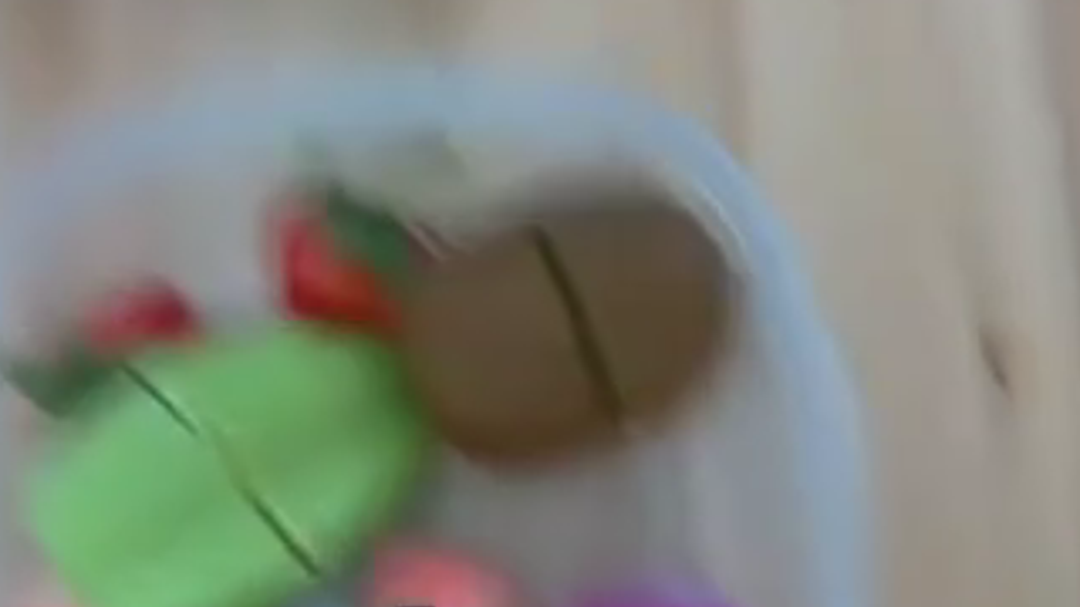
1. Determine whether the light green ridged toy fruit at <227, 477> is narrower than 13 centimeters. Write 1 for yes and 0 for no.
1
